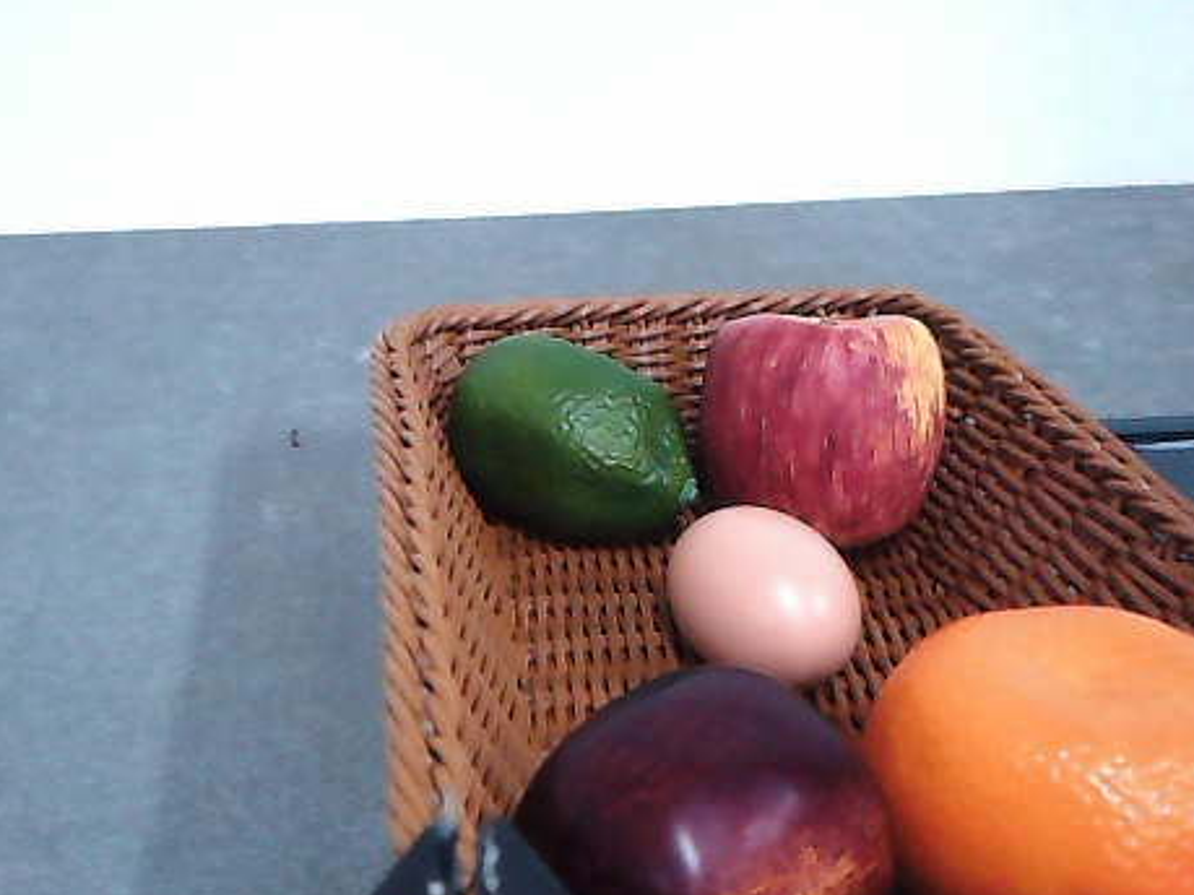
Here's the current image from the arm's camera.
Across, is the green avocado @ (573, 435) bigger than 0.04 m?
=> yes
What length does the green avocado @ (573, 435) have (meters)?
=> ~0.082 m
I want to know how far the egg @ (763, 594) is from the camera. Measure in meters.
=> ~0.288 m
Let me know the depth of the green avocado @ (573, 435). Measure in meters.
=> ~0.346 m
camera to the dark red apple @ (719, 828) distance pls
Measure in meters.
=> ~0.196 m
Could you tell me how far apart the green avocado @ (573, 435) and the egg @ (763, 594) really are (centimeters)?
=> ~8.4 cm
